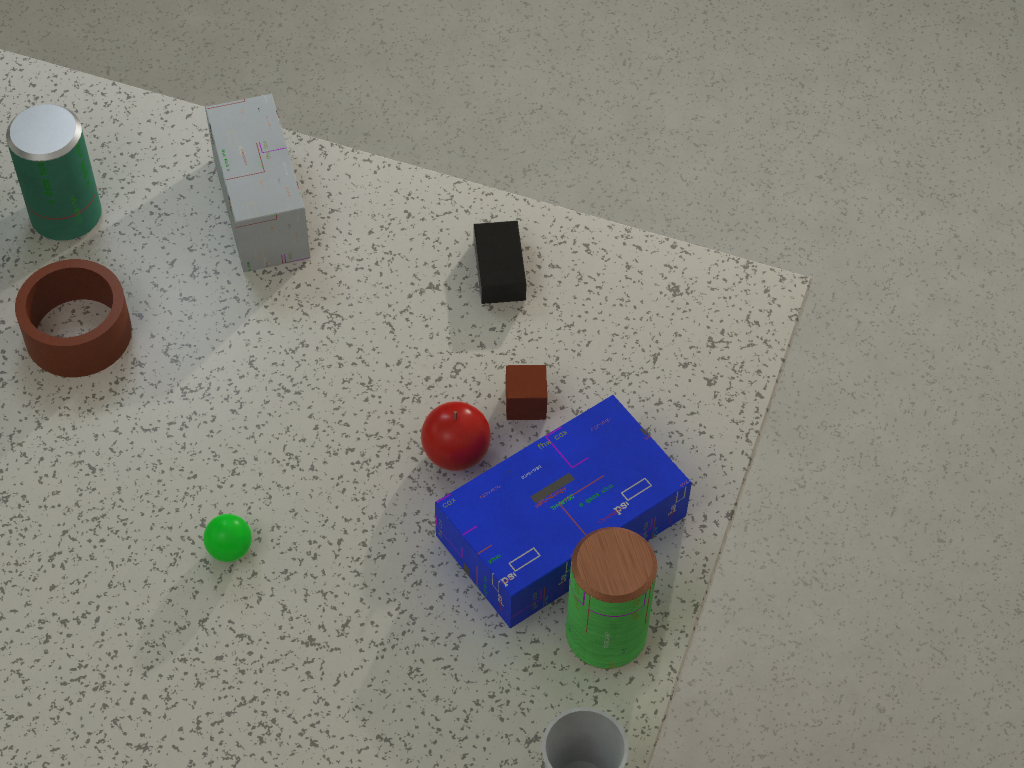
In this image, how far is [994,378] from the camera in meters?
2.681

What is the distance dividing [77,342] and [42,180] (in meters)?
0.156

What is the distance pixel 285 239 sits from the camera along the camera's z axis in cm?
180.2

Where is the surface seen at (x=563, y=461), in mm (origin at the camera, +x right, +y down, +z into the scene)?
(43, 64, 1650)

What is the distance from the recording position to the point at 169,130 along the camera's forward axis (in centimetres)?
191.9

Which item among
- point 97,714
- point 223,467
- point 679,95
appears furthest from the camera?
point 679,95

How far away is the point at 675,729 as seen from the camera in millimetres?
2390

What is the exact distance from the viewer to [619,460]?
1652mm

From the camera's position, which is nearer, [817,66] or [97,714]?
[97,714]

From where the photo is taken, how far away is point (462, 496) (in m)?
1.630

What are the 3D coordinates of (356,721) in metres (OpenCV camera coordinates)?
(-0.123, 0.267, 1.579)

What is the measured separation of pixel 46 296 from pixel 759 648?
3.491 ft

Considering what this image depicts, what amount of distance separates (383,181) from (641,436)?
0.397m

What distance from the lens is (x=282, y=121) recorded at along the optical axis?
2918 mm

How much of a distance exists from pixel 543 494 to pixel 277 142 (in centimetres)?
43.2

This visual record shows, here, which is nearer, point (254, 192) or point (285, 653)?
point (285, 653)

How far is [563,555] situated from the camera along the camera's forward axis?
1.601m

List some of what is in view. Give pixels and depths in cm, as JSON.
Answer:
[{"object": "box", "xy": [258, 183], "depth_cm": 178.8}]
